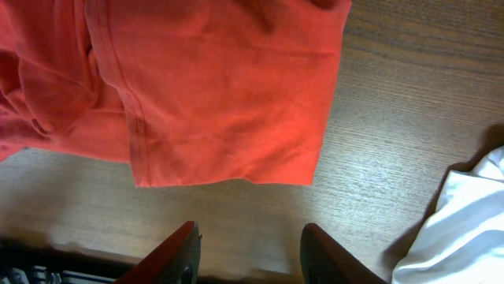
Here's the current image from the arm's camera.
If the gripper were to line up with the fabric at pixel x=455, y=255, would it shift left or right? Right
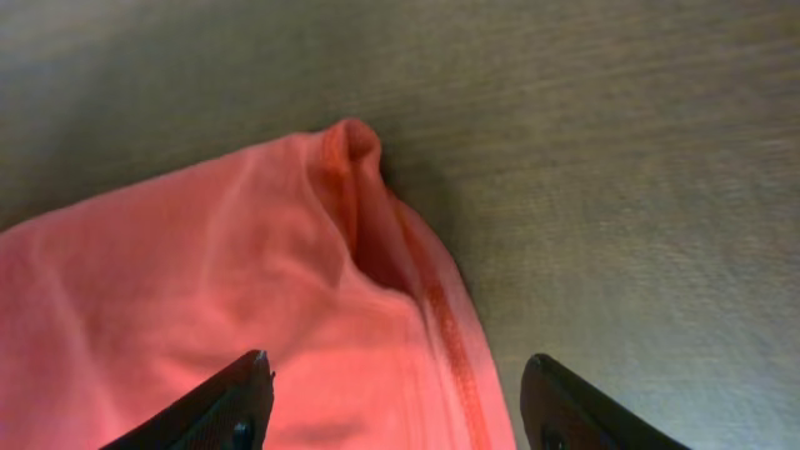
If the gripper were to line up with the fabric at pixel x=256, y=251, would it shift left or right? Left
